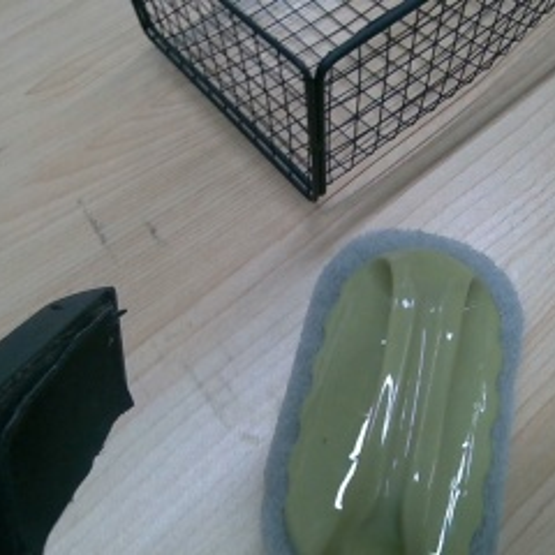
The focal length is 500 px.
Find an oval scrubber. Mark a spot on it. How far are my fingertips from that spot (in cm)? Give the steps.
Where the fingertips would meet: pixel (341, 306), depth ≈ 11.2 cm
Oval scrubber: pixel (387, 468), depth ≈ 14.7 cm
Ahead = object depth − fingertip depth = 14.7 − 11.2 = 3.5 cm
Right of the fingertips ≈ 1.7 cm
Down from the fingertips ≈ 5.0 cm
Straight-line distance = √(ahead² + right² + down²) = √(3.5² + 1.7² + 5.0²) = 6.3 cm
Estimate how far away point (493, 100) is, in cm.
24.9
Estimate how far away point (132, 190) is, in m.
0.241
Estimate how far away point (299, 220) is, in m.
0.229
